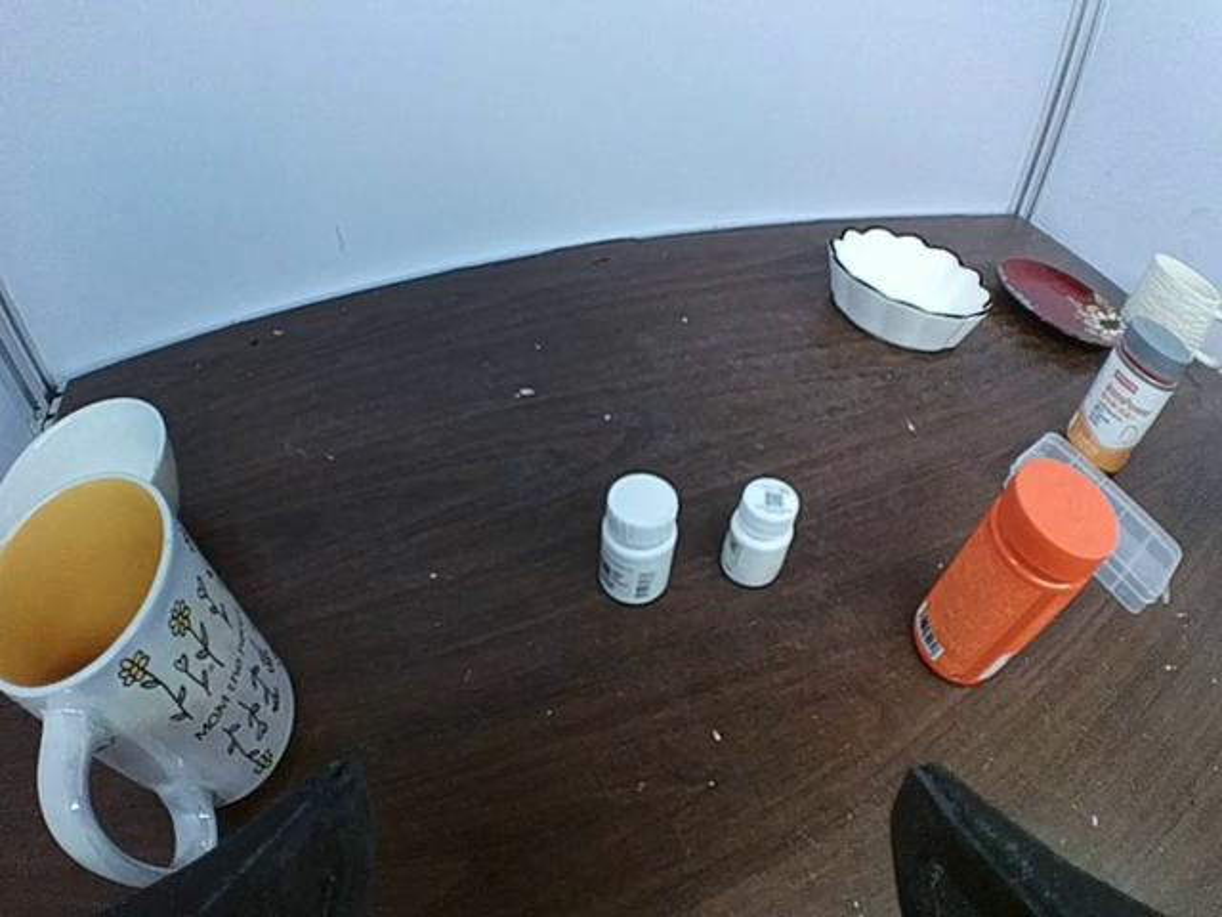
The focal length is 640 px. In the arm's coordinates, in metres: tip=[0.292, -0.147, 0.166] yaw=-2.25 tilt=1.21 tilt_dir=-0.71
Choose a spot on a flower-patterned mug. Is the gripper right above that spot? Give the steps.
Flower-patterned mug: pixel (134, 652)
Spot straight below the gripper: (606, 911)
Gap right in the picture ≈ -0.141 m
Gap up in the picture ≈ 0.036 m
Picture right, in the arm's axes = (cos(yaw), sin(yaw)) = (cos(-2.25), sin(-2.25)) = (-0.628, -0.778)
Picture up, in the arm's axes = (-sin(yaw), cos(yaw)) = (0.778, -0.628)
Move = gap right × picture right + gap up × picture up = -0.141 × (-0.628, -0.778) + 0.036 × (0.778, -0.628) = (0.117, 0.087) m
Target = tip + move = (0.292, -0.147) + (0.117, 0.087) = (0.409, -0.060) m
Distance to move = √(0.117² + 0.087²) = 0.146 m
Lined up (within 0.02 m)? 0.146 ≥ 0.02, so no
